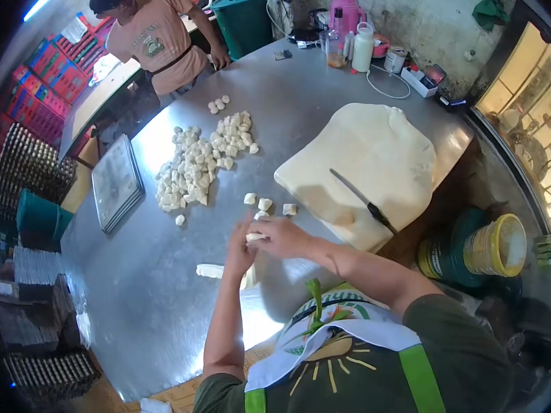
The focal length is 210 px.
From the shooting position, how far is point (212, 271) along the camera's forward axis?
654 millimetres

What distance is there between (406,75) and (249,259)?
1116mm

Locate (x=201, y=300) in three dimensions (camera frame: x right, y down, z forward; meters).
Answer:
(-0.256, 0.320, 0.641)

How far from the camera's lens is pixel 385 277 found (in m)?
0.341

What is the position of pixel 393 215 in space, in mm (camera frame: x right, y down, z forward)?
(366, 26, 590)

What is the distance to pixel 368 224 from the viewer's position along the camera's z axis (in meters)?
0.606

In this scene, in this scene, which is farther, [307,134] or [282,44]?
[282,44]

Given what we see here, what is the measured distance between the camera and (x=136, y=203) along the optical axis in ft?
2.640

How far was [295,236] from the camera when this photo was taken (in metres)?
0.433

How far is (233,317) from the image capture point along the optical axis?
16.60 inches

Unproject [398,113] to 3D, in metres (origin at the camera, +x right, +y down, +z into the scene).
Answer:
(0.496, -0.384, 0.699)

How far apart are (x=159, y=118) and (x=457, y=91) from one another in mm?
1532

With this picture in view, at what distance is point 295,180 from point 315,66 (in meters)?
0.677

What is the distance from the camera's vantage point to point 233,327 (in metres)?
0.409

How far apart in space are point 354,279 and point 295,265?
280mm

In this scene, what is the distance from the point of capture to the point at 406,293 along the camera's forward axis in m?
0.321

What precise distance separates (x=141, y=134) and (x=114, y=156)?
19.2 centimetres

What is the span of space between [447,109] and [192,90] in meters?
1.341

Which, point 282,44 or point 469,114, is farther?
point 282,44

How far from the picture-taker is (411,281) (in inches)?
12.37
